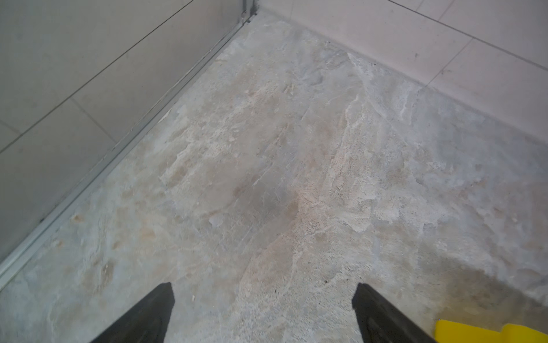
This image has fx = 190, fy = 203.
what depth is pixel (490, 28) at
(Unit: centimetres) 30.0 centimetres
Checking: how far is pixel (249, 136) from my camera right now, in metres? 0.278 metres
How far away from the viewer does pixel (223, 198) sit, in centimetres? 23.7 centimetres
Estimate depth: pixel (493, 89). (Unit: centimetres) 34.5 centimetres
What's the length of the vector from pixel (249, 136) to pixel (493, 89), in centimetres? 41.6 centimetres
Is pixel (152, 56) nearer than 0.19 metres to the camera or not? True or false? False
